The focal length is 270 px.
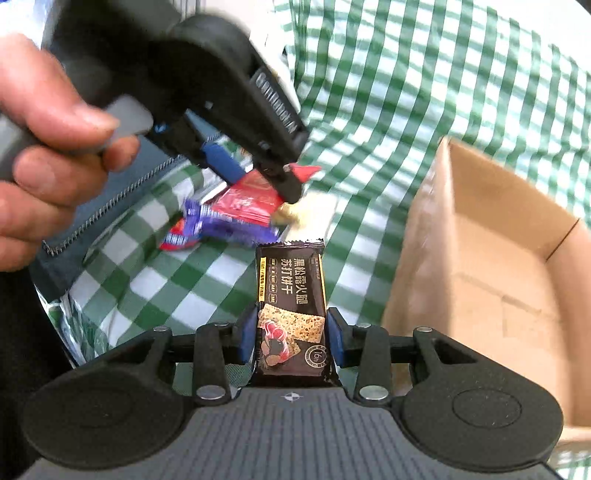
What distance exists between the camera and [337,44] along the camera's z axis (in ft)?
1.516

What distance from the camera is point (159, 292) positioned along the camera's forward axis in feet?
0.806

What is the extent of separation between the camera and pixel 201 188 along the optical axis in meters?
0.357

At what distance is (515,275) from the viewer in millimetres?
289

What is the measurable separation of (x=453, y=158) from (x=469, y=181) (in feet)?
0.138

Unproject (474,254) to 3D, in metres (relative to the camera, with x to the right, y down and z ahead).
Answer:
(0.238, 0.009, 0.306)

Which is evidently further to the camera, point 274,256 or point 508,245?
point 508,245

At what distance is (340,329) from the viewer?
10.3 centimetres

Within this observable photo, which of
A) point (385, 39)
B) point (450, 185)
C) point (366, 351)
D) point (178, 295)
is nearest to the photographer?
point (366, 351)

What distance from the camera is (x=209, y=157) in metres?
0.192

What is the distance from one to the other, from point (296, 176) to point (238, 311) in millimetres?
140

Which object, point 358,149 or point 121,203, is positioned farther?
point 358,149

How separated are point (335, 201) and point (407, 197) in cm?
14.7

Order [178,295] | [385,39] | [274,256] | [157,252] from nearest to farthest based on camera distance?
[274,256] → [178,295] → [157,252] → [385,39]

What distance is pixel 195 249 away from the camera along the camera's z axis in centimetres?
28.9

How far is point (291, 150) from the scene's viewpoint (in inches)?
5.44

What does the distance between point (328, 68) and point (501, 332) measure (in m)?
0.570

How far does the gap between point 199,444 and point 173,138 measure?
17.7 cm

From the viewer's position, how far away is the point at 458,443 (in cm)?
3.6

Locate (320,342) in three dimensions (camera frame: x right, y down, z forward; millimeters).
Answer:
(13, 44, 122)

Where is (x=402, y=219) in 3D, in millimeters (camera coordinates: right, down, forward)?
(160, -41, 380)

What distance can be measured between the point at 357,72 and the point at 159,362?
59.9cm

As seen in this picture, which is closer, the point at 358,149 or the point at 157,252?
the point at 157,252
